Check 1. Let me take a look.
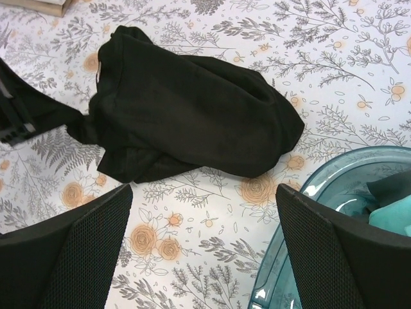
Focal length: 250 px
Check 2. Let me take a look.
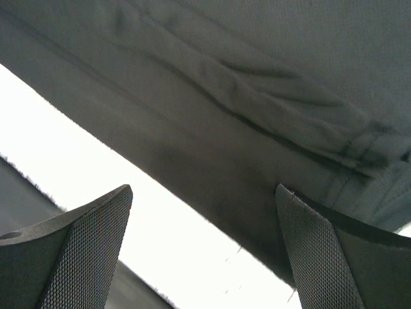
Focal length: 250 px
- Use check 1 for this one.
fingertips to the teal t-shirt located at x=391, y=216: 15 centimetres
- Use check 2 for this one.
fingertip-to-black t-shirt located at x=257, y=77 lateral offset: Right 3 centimetres
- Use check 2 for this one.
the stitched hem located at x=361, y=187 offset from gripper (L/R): Right 8 centimetres
